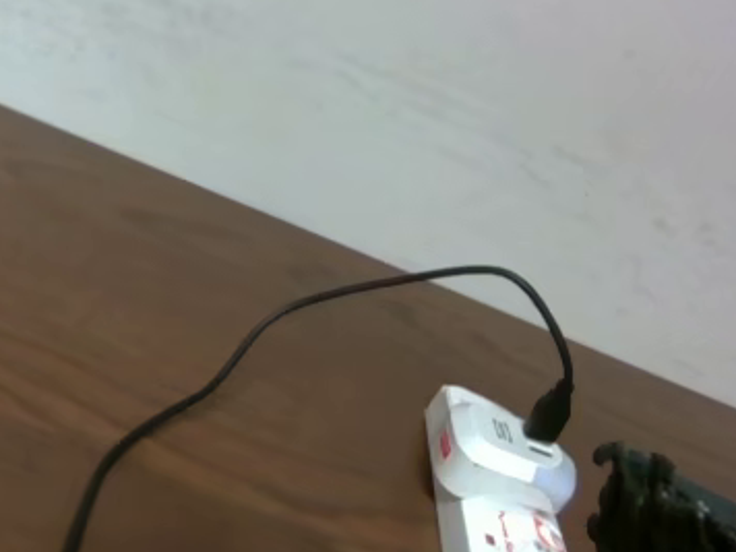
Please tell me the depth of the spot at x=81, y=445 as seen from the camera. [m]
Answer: 0.296 m
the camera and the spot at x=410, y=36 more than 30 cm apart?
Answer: Yep
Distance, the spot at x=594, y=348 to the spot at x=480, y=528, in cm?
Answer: 37.5 cm
